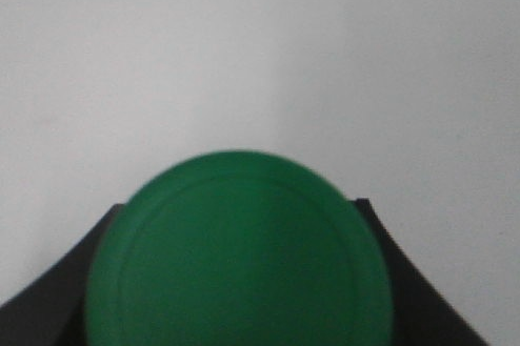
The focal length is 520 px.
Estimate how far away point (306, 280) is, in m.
0.074
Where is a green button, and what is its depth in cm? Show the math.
Location: (242, 286)
Edge pixels: (92, 266), (384, 266)
Apparent span = 384 - 92 = 292 px
Real span ≈ 4.2 cm
Depth = focal length * real span / apparent span = 520 * 4.2 / 292 = 7.5 cm
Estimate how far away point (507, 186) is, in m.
0.163
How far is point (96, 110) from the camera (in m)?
0.164
